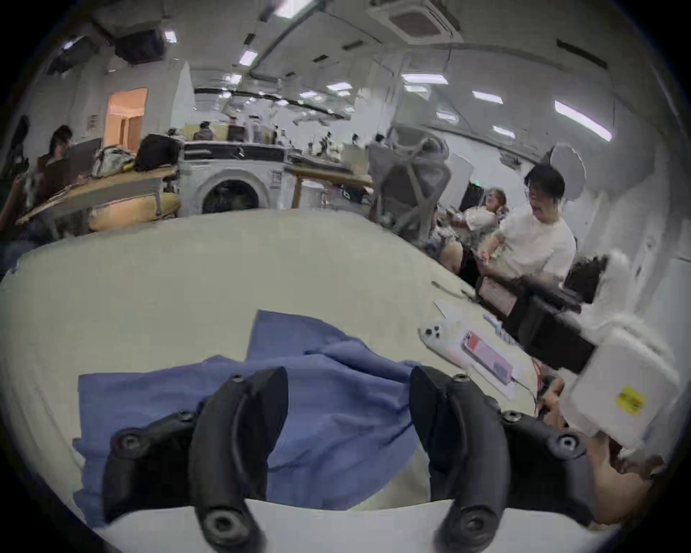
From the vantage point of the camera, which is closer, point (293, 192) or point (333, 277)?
point (333, 277)

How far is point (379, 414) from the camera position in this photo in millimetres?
251

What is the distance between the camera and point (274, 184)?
3.529 feet

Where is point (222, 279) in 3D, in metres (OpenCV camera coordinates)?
(-0.271, 0.004, 0.401)

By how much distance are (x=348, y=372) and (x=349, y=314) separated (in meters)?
0.165

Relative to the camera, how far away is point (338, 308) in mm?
427

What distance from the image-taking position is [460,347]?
40.0cm

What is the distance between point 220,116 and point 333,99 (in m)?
4.058

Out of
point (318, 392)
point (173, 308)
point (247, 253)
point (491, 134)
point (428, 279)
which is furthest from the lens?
point (491, 134)

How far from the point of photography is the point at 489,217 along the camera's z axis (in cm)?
146.4

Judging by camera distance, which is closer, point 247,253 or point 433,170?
point 247,253

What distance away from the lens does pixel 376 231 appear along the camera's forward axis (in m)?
0.960

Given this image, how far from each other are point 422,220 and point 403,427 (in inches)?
40.55

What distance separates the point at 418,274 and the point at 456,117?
25.658 feet

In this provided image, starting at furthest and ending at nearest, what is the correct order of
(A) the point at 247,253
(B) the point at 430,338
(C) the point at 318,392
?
(A) the point at 247,253
(B) the point at 430,338
(C) the point at 318,392

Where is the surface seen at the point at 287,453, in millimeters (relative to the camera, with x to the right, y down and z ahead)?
(-70, 209, 178)

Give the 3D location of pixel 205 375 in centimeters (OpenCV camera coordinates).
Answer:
(-19.2, 13.4, 21.7)

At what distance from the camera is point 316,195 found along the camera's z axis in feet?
7.485

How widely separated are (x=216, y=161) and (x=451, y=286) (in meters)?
1.208

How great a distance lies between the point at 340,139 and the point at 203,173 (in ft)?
20.882

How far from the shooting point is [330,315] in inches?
15.90

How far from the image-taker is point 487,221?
4.854 ft
